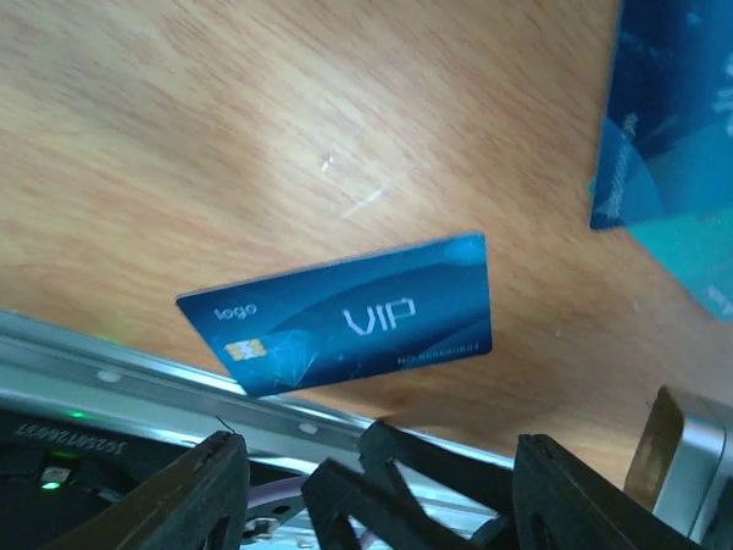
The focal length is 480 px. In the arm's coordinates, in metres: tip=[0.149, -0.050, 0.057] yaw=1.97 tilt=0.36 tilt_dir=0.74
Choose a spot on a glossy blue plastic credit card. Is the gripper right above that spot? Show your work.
Glossy blue plastic credit card: pixel (407, 307)
Spot straight below the gripper: (359, 281)
Error right in the image ≈ 0.014 m
Error up in the image ≈ -0.013 m
Image right, in the arm's axes = (cos(yaw), sin(yaw)) = (cos(1.97), sin(1.97)) = (-0.389, 0.921)
Image up, in the arm's axes = (-sin(yaw), cos(yaw)) = (-0.921, -0.389)
Move = error right × image right + error up × image up = 0.014 × (-0.389, 0.921) + (-0.013) × (-0.921, -0.389) = (0.007, 0.018) m
Goal = tip + move = (0.149, -0.050) + (0.007, 0.018) = (0.156, -0.032) m
Distance to move = √(0.007² + 0.018²) = 0.019 m
Lined up (within 0.02 m)? 0.019 < 0.02, so yes
